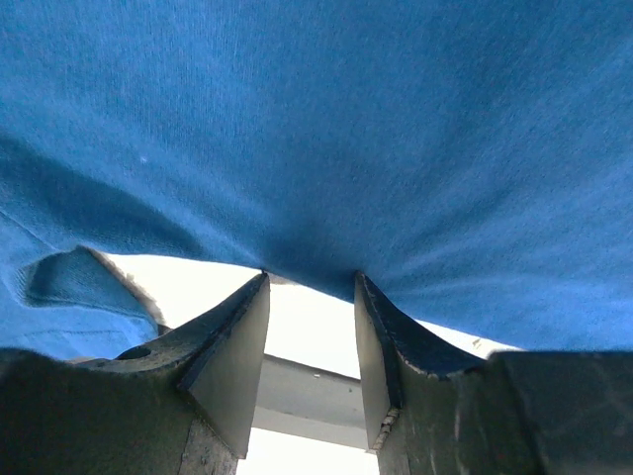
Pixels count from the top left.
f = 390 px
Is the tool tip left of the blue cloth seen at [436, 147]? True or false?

true

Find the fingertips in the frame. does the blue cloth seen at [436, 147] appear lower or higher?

higher

